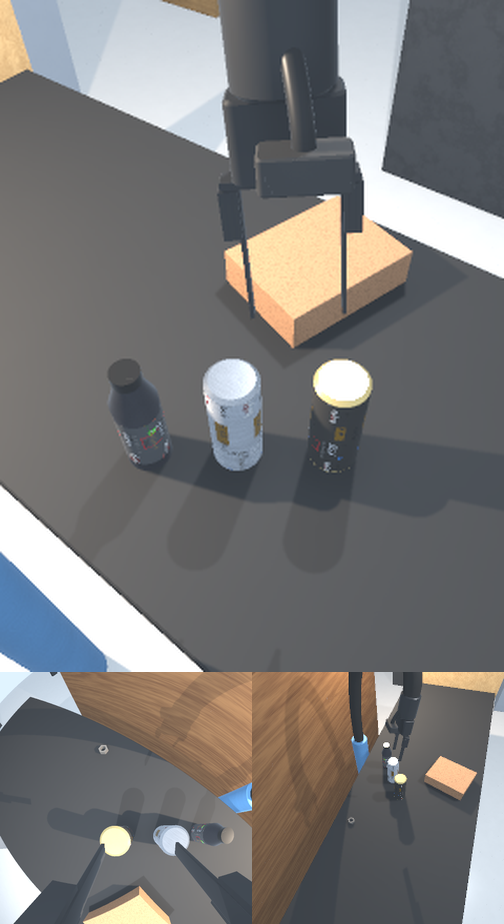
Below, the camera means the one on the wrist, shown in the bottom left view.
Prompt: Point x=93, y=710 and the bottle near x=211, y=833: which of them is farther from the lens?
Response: point x=93, y=710

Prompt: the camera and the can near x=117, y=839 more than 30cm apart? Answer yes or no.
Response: no

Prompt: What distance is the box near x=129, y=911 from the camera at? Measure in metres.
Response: 0.259

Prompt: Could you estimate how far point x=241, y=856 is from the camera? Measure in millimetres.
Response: 295

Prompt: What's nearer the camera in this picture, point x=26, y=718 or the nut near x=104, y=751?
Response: nut near x=104, y=751

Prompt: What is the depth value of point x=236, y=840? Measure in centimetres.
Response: 30.9

